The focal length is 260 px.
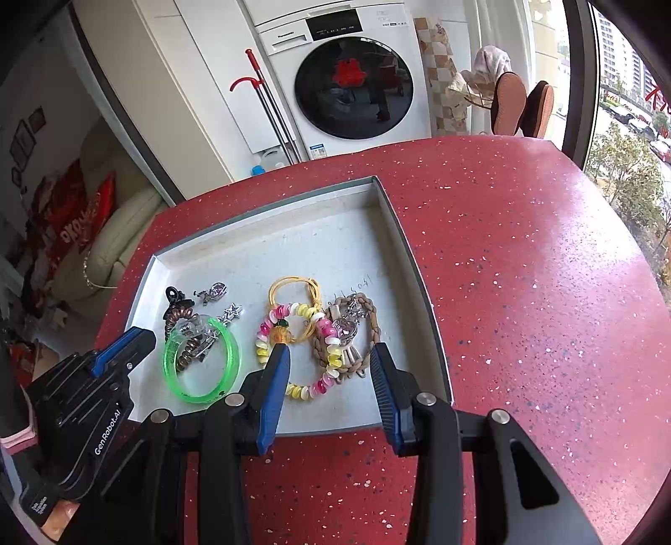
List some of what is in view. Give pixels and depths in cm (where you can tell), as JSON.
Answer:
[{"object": "green bangle", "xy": [229, 356]}, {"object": "white tray", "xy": [294, 235], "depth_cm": 26.0}, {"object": "silver charm", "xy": [214, 291], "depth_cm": 23.9}, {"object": "braided brown bracelet", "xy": [373, 319]}, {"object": "red speckled table", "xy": [524, 273], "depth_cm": 16.8}, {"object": "yellow hair tie", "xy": [289, 285]}]

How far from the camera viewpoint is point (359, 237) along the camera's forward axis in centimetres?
23.3

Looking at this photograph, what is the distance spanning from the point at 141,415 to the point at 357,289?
25.1 centimetres

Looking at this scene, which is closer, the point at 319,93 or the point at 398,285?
the point at 398,285

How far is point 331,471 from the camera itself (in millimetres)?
134

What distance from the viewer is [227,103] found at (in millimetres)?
881

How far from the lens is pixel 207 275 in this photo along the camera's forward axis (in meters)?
0.267

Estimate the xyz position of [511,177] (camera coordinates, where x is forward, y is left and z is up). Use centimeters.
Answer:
(22.9, -21.7, 12.9)

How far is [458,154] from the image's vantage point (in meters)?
0.277

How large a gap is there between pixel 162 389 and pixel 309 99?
1114 mm

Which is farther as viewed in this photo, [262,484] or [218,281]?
[218,281]

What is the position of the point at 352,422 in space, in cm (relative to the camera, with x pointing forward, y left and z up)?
(14.8, -1.5, -8.6)

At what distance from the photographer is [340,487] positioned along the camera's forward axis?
4.98 inches

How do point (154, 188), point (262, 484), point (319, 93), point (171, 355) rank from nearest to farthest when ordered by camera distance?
point (262, 484) < point (171, 355) < point (319, 93) < point (154, 188)

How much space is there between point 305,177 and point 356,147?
89.9 centimetres

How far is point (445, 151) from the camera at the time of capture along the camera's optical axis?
0.939 ft

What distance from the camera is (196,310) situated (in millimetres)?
242

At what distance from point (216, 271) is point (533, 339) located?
0.996ft
